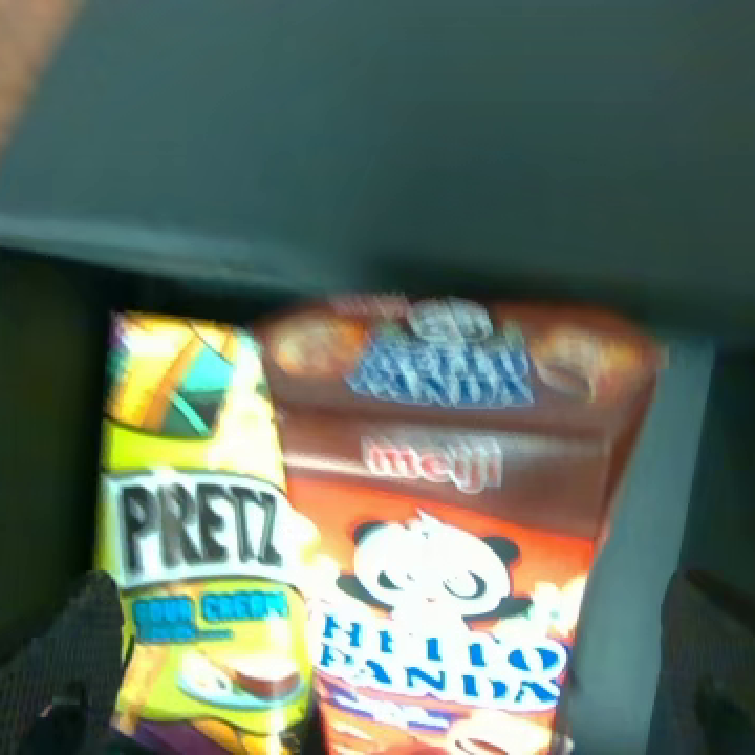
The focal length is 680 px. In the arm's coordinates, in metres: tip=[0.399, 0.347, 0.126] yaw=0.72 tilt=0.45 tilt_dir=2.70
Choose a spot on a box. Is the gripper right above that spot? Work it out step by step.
Box: at (567, 149)
Where the gripper would land: (459, 473)
Offset right in the image ≈ 0.029 m
Offset up in the image ≈ 0.085 m
Image right, in the arm's axes = (cos(yaw), sin(yaw)) = (cos(0.72), sin(0.72)) = (0.752, 0.659)
Image up, in the arm's axes = (-sin(yaw), cos(yaw)) = (-0.659, 0.752)
Move = offset right × image right + offset up × image up = 0.029 × (0.752, 0.659) + 0.085 × (-0.659, 0.752) = (-0.034, 0.083) m
New position = tip + move = (0.399, 0.347) + (-0.034, 0.083) = (0.365, 0.430) m
Distance to move = √((-0.034)² + 0.083²) = 0.090 m
Lined up (within 0.02 m)? 0.090 ≥ 0.02, so no
